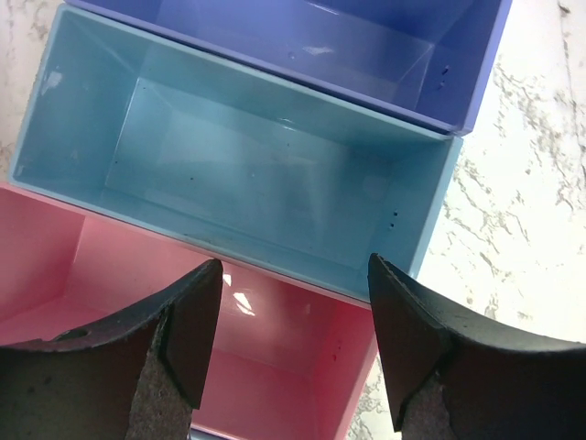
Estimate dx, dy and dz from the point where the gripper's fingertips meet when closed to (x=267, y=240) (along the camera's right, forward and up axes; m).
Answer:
(-0.016, 0.064, 0.007)

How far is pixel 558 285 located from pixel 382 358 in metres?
0.163

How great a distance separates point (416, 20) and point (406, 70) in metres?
0.026

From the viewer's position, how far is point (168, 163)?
0.210 metres

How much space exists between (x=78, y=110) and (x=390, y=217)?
163 mm

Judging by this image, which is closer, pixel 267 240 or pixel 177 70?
pixel 177 70

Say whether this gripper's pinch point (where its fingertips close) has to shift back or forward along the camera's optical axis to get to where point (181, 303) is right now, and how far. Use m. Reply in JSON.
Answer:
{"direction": "back", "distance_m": 0.051}

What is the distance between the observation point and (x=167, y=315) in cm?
8.9

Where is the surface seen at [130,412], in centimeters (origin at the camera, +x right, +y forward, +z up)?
(-3.3, 7.0, -3.8)

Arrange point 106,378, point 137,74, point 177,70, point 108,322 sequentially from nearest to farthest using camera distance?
point 106,378, point 108,322, point 177,70, point 137,74

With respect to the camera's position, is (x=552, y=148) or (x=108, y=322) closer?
(x=108, y=322)

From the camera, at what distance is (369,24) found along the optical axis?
8.27 inches

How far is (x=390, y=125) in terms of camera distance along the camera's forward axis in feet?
0.487

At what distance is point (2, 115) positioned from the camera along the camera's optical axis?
21.1 centimetres

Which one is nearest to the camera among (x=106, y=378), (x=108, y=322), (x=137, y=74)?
(x=106, y=378)

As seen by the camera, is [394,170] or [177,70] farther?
[394,170]

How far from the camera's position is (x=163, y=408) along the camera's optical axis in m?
0.085

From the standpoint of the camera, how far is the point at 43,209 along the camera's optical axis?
0.594 ft

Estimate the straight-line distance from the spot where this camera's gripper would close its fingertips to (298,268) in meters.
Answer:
0.012

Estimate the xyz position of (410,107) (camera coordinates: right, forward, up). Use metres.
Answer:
(0.066, 0.211, 0.067)

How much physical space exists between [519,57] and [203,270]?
8.72 inches

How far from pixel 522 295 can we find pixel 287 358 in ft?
0.496

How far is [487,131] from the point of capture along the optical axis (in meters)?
0.216

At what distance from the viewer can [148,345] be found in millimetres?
77

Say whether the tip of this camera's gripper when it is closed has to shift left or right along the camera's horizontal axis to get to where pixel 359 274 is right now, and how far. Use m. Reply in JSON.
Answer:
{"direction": "right", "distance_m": 0.035}

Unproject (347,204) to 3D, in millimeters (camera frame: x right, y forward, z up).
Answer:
(29, 211, 10)

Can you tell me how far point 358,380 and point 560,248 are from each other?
0.532 feet
